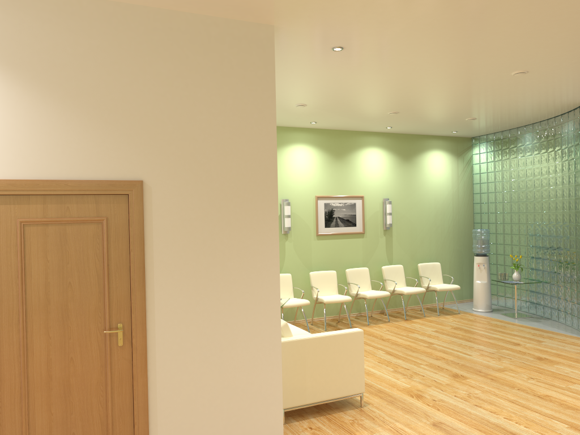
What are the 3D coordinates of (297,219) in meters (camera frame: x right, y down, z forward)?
(0.12, 0.03, 8.59)

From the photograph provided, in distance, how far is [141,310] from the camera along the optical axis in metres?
3.50

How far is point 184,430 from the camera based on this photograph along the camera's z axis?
3637 mm

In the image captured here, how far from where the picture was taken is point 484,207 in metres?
10.0

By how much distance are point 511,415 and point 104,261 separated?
375 centimetres

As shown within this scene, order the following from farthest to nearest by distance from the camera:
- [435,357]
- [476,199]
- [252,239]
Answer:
[476,199] > [435,357] > [252,239]

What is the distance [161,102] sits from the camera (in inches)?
141

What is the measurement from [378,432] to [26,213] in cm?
322

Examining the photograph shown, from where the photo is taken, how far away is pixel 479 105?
712 cm

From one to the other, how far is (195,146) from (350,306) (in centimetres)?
603

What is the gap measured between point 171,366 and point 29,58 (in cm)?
227

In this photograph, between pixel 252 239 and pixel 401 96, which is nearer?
pixel 252 239

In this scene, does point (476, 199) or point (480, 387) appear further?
point (476, 199)

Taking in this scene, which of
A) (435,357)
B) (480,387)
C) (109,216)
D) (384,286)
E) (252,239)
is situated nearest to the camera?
(109,216)

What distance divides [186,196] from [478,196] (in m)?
7.94

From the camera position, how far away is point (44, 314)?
3264mm

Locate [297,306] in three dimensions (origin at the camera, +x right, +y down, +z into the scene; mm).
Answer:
(118, 1370, 7762)

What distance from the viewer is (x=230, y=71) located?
3797 millimetres

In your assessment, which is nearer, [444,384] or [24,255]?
[24,255]

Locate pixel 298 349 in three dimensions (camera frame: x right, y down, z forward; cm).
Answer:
(8, 118, 450)

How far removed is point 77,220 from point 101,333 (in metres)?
0.79

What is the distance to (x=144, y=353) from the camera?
350 cm

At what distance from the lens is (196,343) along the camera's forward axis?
368 cm
